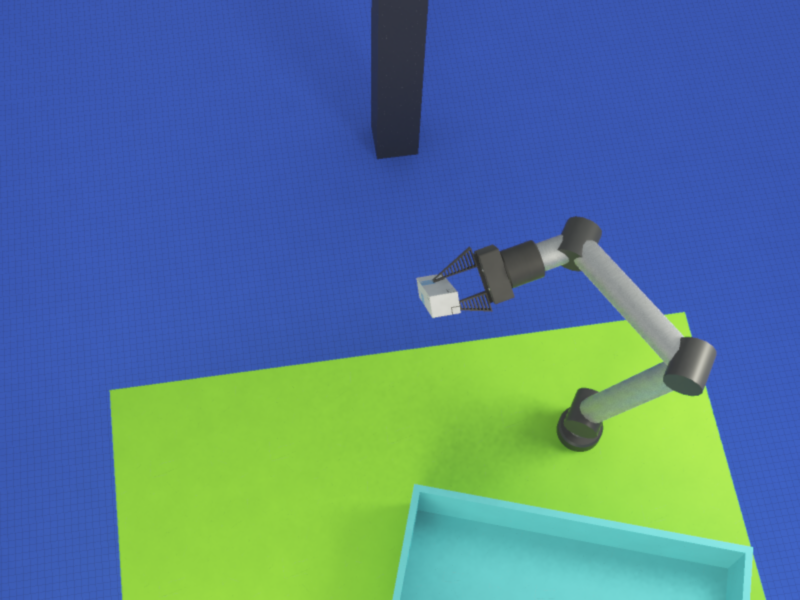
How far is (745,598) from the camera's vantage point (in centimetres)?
209.8

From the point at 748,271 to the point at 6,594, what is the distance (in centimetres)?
204.6

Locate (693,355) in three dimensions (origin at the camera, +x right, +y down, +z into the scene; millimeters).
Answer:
(456, 86, 1903)

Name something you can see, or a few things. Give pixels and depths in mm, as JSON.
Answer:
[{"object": "box", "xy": [438, 296], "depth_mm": 1998}]

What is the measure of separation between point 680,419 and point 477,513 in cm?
45.3

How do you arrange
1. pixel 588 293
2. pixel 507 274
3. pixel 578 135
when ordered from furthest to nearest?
pixel 578 135 → pixel 588 293 → pixel 507 274

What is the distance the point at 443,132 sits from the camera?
3.447 metres

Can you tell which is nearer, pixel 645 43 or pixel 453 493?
pixel 453 493

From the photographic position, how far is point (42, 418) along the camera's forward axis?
305.7cm

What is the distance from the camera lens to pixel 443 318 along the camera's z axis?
10.497 ft

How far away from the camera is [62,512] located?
2.955 metres

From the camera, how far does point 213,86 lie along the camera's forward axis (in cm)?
349.6

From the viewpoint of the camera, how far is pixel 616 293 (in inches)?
79.12

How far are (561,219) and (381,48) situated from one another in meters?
0.729

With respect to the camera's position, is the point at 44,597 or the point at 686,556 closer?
the point at 686,556

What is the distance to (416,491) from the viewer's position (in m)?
2.166

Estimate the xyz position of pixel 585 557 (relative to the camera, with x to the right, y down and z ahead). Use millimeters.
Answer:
(339, 470, 2241)

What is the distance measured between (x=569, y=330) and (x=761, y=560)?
925 millimetres
